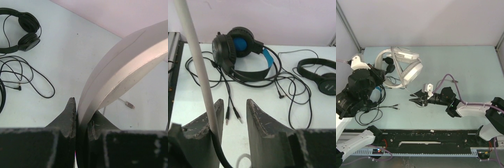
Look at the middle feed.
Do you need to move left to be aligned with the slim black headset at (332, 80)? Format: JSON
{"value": false}

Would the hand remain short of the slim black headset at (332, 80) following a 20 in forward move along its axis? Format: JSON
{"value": false}

